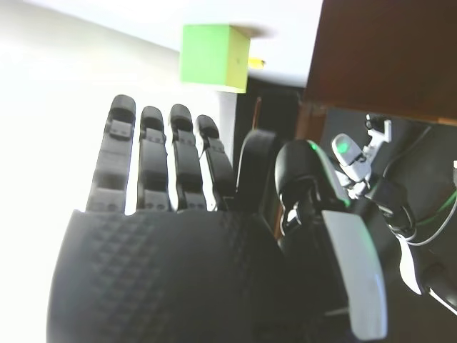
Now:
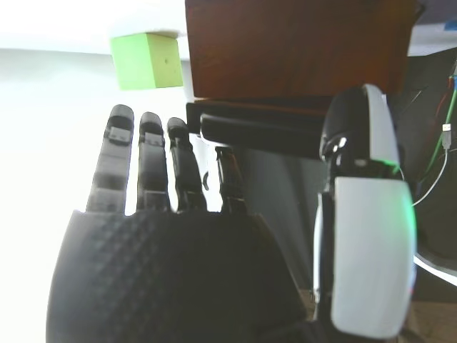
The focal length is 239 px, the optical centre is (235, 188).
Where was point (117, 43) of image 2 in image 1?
[190, 31]
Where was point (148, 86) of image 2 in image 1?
[216, 81]
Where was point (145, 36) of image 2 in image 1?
[227, 28]
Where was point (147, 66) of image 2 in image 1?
[221, 61]
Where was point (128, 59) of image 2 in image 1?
[199, 50]
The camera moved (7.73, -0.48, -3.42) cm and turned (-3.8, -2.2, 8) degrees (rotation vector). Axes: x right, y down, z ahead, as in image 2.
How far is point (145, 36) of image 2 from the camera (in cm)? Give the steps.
In image 1: (227, 28)
Lens distortion: small
Without the rotation = (227, 28) rotated by (3.8, 2.2, -8) degrees = (212, 7)
Disparity in x = 212 - 145 = 67 px
Pixels from centre = 212 - 235 = -23 px
Depth = (focal length × move right - pixels from centre × move ahead) / disparity = (239 × 7.73 - (-23) × (-3.42)) / 67 = (1847.47 - 78.66) / 67 = 1768.81 / 67 = 26.4 cm
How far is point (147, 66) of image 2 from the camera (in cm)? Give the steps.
In image 1: (221, 61)
Lens distortion: small
Without the rotation = (221, 61) rotated by (3.8, 2.2, -8) degrees = (211, 43)
Disparity in x = 211 - 147 = 64 px
Pixels from centre = 211 - 235 = -24 px
Depth = (focal length × move right - pixels from centre × move ahead) / disparity = (239 × 7.73 - (-24) × (-3.42)) / 64 = (1847.47 - 82.08) / 64 = 1765.39 / 64 = 27.6 cm
